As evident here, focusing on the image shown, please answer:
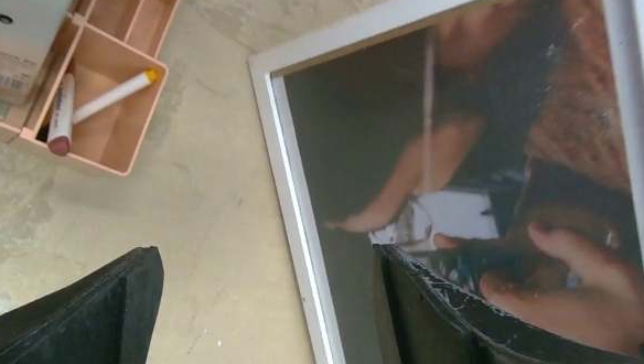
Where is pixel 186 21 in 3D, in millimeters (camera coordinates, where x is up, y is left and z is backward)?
(149, 126, -430)

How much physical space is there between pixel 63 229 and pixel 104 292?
1.013 feet

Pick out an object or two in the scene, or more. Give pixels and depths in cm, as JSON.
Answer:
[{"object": "marker", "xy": [98, 102], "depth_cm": 33.3}]

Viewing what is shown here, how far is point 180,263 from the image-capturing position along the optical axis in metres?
0.425

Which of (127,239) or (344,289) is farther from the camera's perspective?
(344,289)

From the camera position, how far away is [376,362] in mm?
459

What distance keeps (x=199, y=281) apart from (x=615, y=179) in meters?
0.337

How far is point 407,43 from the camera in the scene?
36.6cm

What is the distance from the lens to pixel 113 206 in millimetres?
388

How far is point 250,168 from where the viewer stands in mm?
473

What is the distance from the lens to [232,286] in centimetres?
45.9

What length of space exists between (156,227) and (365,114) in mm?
209

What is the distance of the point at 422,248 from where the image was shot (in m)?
0.392

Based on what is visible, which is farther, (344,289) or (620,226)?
(344,289)

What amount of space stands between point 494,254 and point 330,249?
0.174 m

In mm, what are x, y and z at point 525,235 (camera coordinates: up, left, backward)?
(-36, -137, -330)

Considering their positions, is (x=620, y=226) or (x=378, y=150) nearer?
(x=620, y=226)

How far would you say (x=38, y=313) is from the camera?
0.086 meters
